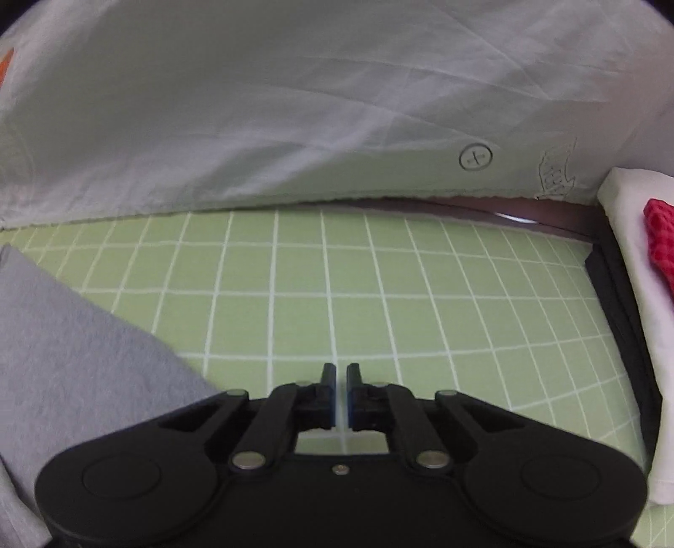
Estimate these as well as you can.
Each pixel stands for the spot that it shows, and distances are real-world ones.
Between point (x=199, y=345) and point (x=282, y=410), the distance is 4.7 in.
Measured from the camera, the farther of point (x=483, y=181) and point (x=282, y=410) is point (x=483, y=181).
Of point (x=309, y=423) and point (x=95, y=240), the one nearer the lens is point (x=309, y=423).
A string stretched from point (x=418, y=135) to point (x=483, y=181) would measure 3.4 in.
Straight-line distance, point (x=95, y=240) to point (x=309, y=423): 9.8 in.
